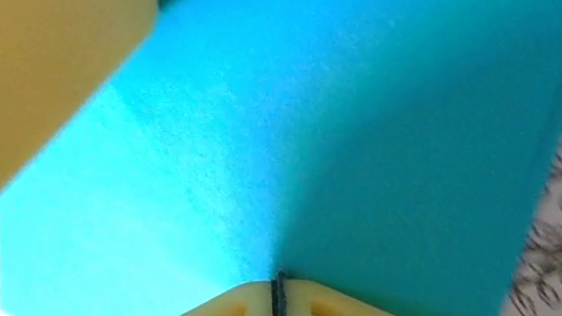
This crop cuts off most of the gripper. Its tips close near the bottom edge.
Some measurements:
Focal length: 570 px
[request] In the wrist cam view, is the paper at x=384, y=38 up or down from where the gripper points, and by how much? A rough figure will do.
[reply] 2 inches up
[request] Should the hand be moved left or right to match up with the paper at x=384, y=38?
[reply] right
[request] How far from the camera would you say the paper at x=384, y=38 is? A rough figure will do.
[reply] 3 inches
